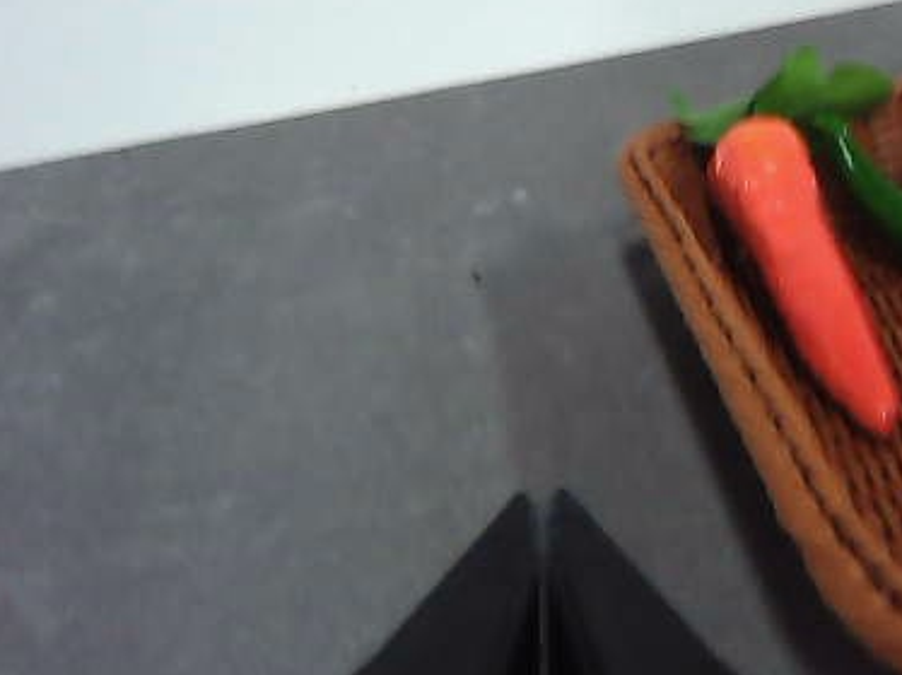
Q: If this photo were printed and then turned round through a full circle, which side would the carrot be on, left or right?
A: right
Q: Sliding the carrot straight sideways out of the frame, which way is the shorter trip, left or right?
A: right
